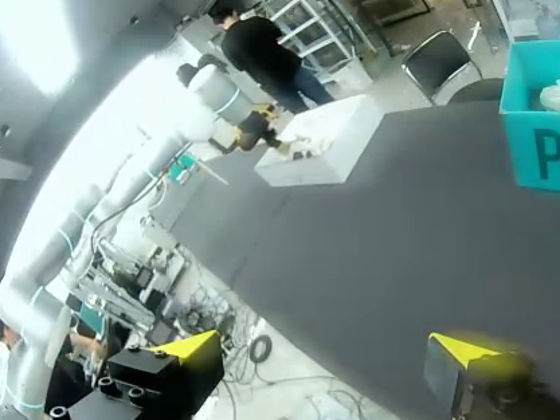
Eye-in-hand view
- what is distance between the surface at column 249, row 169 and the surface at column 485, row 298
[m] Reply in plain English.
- Just about 1.20 m.
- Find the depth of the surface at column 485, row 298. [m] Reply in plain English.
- Around 0.31 m.
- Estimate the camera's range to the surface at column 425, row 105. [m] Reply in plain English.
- Depth: 2.09 m.
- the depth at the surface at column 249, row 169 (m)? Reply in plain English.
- Roughly 1.38 m.
